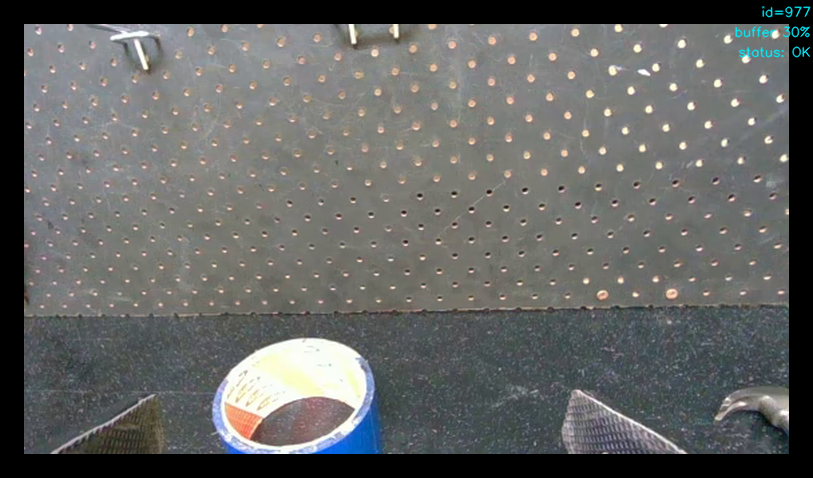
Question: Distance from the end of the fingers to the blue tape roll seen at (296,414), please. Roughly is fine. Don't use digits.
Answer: two hundred twelve millimetres

